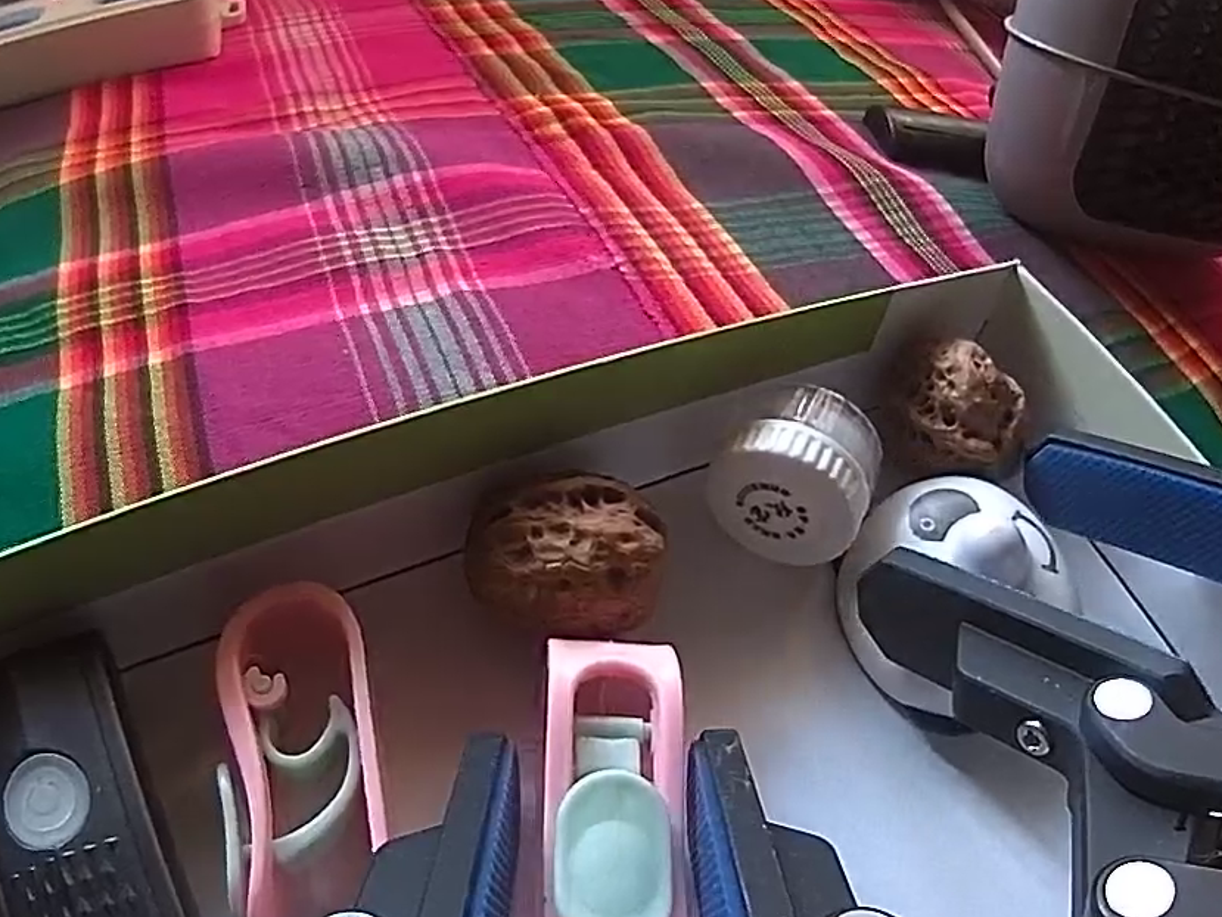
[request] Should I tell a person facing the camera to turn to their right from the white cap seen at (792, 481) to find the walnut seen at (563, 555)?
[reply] yes
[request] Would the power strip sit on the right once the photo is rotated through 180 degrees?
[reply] yes
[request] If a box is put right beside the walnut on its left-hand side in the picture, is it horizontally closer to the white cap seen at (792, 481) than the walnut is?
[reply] no
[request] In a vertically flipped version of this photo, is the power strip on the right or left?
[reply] left
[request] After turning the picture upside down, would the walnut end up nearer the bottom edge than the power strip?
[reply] no
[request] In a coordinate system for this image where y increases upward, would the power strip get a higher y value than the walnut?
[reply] yes
